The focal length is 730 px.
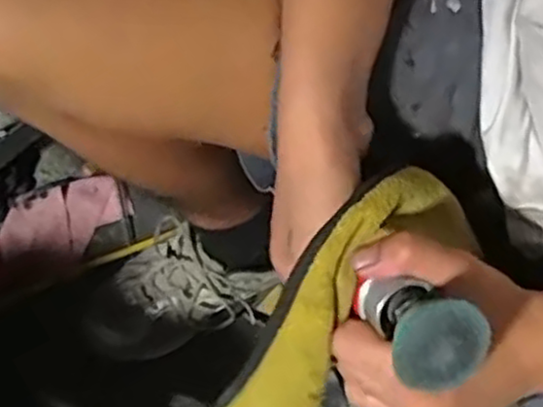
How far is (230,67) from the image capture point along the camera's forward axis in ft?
1.37

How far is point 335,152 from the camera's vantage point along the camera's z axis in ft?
1.26

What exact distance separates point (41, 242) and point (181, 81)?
0.50 m

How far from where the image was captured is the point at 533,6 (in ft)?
1.32

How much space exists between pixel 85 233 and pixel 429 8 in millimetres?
547

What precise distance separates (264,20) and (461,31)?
0.12 m

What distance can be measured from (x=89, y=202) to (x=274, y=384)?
20.76 inches

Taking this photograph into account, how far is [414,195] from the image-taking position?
0.40m

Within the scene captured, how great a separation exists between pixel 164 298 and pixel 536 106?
460 mm

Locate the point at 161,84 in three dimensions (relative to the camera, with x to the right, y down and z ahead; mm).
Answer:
(-62, -68, 409)

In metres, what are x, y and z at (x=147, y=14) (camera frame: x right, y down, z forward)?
(-0.068, -0.104, 0.395)

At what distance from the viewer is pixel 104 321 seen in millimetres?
803

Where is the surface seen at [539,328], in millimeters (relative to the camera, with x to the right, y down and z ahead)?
(140, 65, 382)

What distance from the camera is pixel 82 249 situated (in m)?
0.86

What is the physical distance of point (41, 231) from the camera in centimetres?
84.1

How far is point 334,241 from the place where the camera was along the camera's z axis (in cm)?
36.8

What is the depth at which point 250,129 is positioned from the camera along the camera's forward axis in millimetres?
460

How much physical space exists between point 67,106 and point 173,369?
47.9 centimetres
